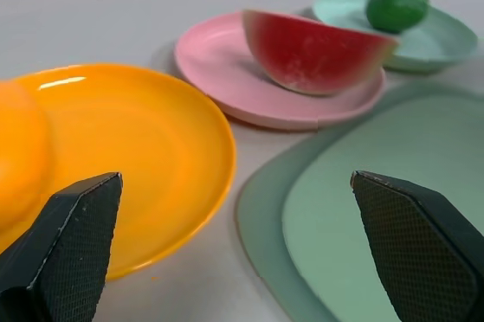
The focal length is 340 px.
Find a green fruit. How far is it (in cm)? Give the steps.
Location: (396, 7)
Edge pixels: (368, 2), (425, 16)
Size in pixels = sqrt((425 - 368)^2 + (16 - 2)^2) = 59 px
Real size: about 6.8 cm
Distance = focal length * real size / size in pixels = 340 * 6.8 / 59 = 39.2 cm
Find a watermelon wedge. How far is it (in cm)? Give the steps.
Location: (313, 57)
Edge pixels: (247, 43), (377, 72)
Size in pixels = sqrt((377 - 247)^2 + (72 - 43)^2) = 133 px
Real size: about 11.3 cm
Distance = focal length * real size / size in pixels = 340 * 11.3 / 133 = 28.9 cm
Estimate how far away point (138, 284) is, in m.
0.176
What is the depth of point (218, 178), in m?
0.216
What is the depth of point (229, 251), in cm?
19.3
